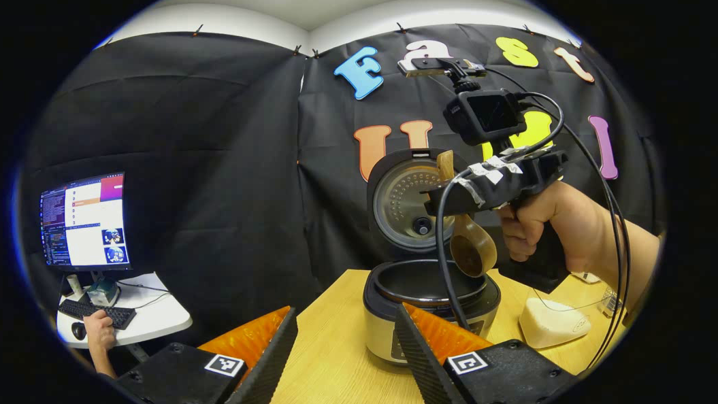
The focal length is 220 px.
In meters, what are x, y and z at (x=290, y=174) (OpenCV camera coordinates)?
(-0.292, -0.138, 0.891)

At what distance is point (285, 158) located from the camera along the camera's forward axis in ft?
2.868

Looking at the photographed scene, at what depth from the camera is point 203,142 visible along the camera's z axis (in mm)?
610

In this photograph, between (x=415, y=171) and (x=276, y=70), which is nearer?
(x=415, y=171)

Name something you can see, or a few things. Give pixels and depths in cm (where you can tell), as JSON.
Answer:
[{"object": "wooden spoon", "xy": [473, 248]}, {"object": "counter", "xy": [323, 386]}, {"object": "pale lidded container", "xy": [555, 322]}, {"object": "raised lid", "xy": [407, 200], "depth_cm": 43.2}, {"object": "rice cooker", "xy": [431, 305], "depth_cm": 24.4}]

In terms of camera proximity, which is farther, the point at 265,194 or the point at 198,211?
the point at 265,194

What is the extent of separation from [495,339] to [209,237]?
35.04 inches

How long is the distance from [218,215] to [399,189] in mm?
634

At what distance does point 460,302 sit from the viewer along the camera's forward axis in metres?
0.236

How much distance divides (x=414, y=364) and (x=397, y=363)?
25.2cm

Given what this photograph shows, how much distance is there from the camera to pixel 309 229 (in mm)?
920

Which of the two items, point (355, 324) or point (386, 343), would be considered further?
point (355, 324)

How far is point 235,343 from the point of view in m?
0.074

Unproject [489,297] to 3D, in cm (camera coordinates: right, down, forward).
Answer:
(19.2, 15.1, 24.1)

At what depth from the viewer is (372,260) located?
84.5cm

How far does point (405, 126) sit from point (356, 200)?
38.9 cm

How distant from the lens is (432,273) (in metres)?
0.396

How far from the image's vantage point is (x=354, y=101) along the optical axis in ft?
2.876
